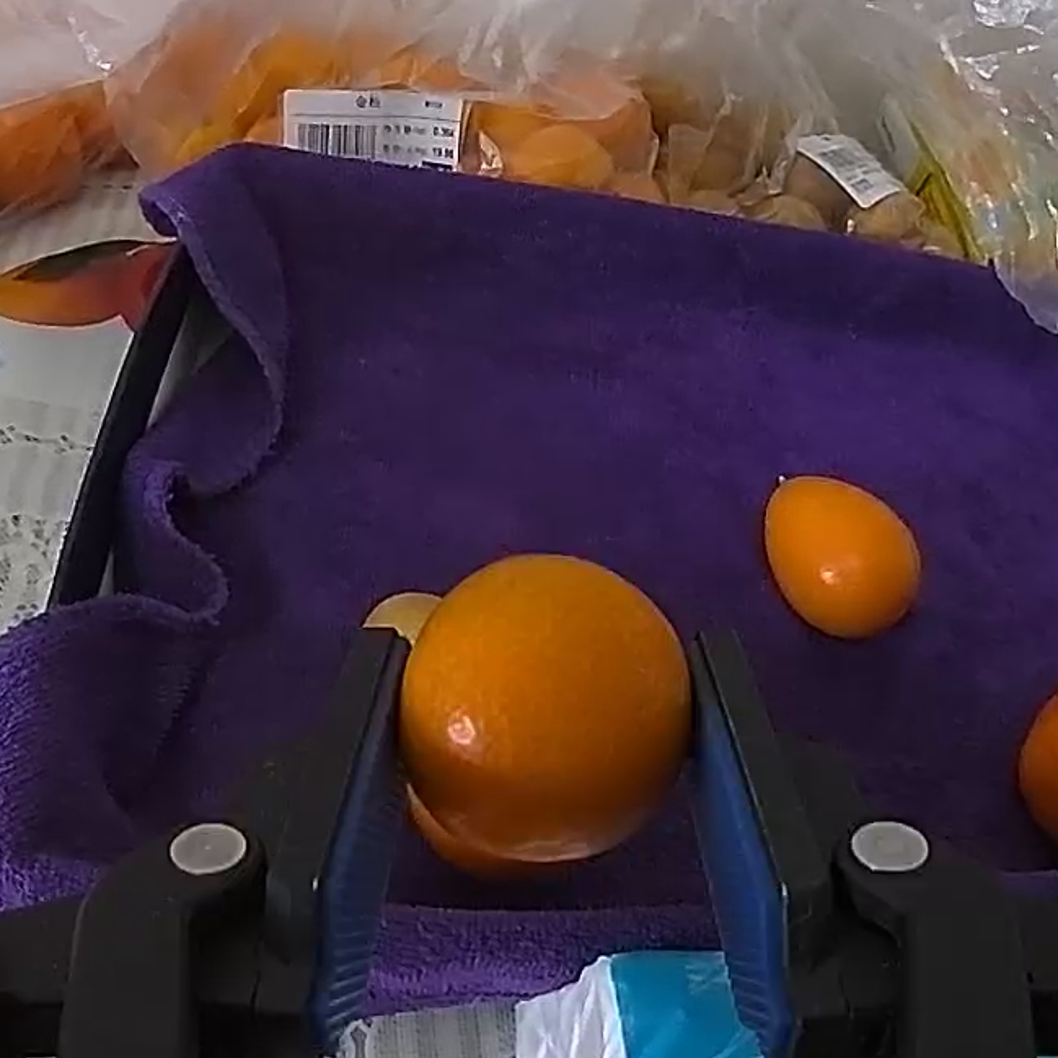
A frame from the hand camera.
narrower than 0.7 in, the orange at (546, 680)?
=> Nope
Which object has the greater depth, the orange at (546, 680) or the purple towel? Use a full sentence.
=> Checking the orange at (546, 680) against the purple towel, the farther from the camera turns out to be the purple towel.
